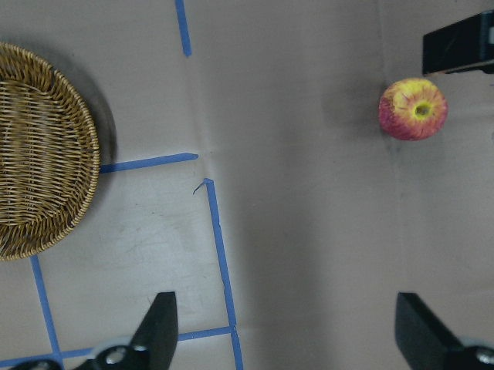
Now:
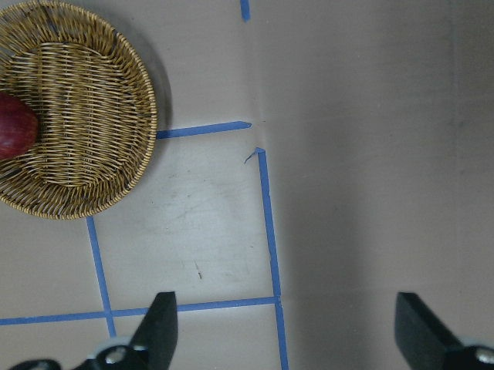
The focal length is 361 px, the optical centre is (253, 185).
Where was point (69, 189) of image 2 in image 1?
[10, 228]
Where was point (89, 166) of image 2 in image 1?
[31, 203]
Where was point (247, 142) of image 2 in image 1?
[195, 173]
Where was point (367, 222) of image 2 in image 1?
[316, 246]
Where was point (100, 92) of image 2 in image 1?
[41, 128]
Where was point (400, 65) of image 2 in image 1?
[339, 95]
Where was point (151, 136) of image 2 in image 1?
[94, 172]
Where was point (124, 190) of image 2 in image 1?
[68, 227]
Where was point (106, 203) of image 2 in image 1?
[48, 241]
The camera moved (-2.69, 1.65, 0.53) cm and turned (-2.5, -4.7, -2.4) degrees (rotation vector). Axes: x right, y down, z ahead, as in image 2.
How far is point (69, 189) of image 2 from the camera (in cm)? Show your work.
Same point in image 1: (10, 228)
Lens distortion: small
With the camera's turn undone = (10, 228) rotated by (2.5, 4.7, 2.4) degrees = (50, 201)
Parallax in x = 50 - 69 = -19 px
Pixels from centre = 50 - 253 = -203 px
Depth = (focal length * move right - pixels from centre * move ahead) / parallax = (361 * (-2.69) - (-203) * 0.53) / (-19) = (-971.09 - (-107.59)) / (-19) = -863.5 / (-19) = 45.4 cm
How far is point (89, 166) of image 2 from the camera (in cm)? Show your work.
Same point in image 1: (31, 203)
Lens distortion: small
With the camera's turn undone = (31, 203) rotated by (2.5, 4.7, 2.4) degrees = (70, 178)
Parallax in x = 70 - 89 = -19 px
Pixels from centre = 70 - 253 = -183 px
Depth = (focal length * move right - pixels from centre * move ahead) / parallax = (361 * (-2.69) - (-183) * 0.53) / (-19) = (-971.09 - (-96.99)) / (-19) = -874.1 / (-19) = 46.0 cm
